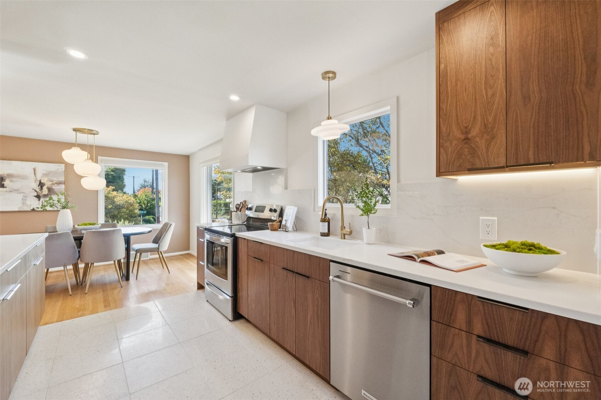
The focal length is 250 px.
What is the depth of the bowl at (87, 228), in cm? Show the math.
Opposite edges: (75, 227), (100, 226)
Physical size ≈ 38.7 cm
Size in the image = √((100 − 75)² + (227 − 226)²) = 25 px
Depth = focal length × physical size ÷ size in the image = 250 × 38.7 ÷ 25 = 387.0 cm
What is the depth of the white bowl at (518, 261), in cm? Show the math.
Opposite edges: (481, 248), (562, 260)
Physical size ≈ 37.8 cm
Size in the image = √((562 − 481)² + (260 − 248)²) = 82 px
Depth = focal length × physical size ÷ size in the image = 250 × 37.8 ÷ 82 = 115.2 cm
